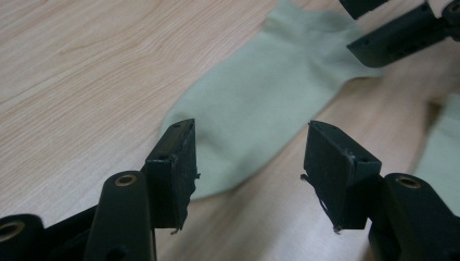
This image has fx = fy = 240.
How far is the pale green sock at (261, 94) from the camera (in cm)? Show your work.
Real size ~ 7.7 cm
Edges: (231, 55), (293, 135)
Apparent size = sqrt((293 - 231)**2 + (135 - 55)**2) = 101 px
Distance from the camera = focal length * real size / apparent size = 240 * 7.7 / 101 = 18.3 cm
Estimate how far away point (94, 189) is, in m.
0.14
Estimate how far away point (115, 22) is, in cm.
19.3
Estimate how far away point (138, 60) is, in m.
0.18
